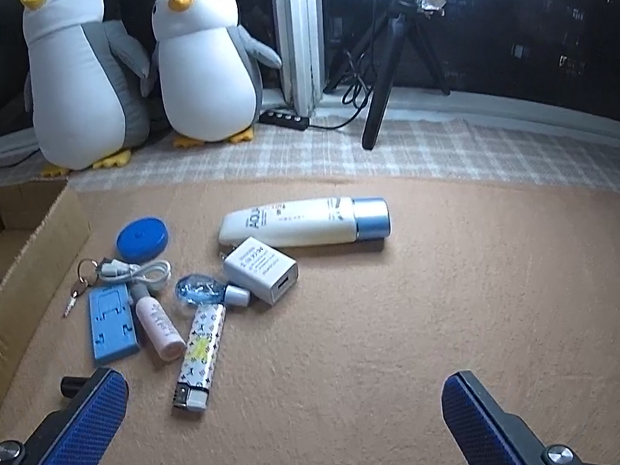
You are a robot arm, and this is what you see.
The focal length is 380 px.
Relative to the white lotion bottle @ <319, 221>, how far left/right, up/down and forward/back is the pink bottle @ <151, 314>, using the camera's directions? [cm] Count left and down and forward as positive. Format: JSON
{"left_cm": 12.6, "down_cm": 7.1, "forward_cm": -4.1}
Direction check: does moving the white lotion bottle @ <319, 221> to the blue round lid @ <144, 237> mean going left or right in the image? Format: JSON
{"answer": "left"}
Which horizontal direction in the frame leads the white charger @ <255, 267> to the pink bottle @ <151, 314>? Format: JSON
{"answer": "left"}
